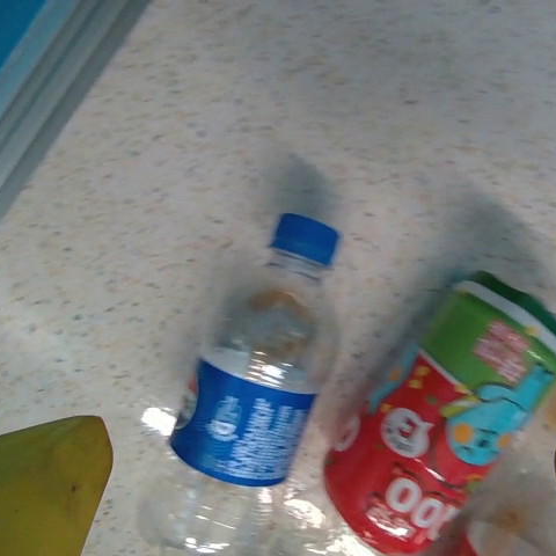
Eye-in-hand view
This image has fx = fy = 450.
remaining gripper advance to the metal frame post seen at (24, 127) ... 161 mm
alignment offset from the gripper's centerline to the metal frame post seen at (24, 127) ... 153 mm left and 38 mm up
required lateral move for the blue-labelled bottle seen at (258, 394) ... Left
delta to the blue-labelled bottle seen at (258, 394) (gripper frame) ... 29 mm left, 50 mm down and 71 mm forward
